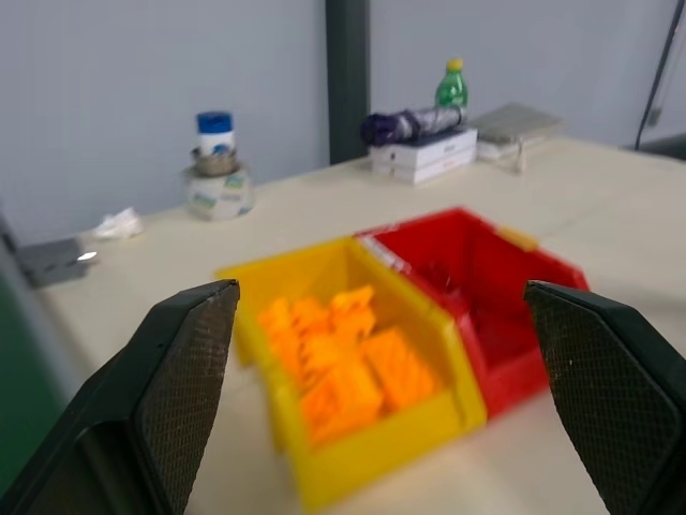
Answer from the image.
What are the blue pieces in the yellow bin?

The pieces in the yellow bin are orange, not blue.

Between the red bin at pixel 485,277 and point 167,376, which is further from where the shot was taken?

red bin at pixel 485,277

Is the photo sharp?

No, it's rather blurry

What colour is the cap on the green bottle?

Yellow

Compare the depth of point 107,240 and point 183,347; which is closer to the camera?

point 183,347

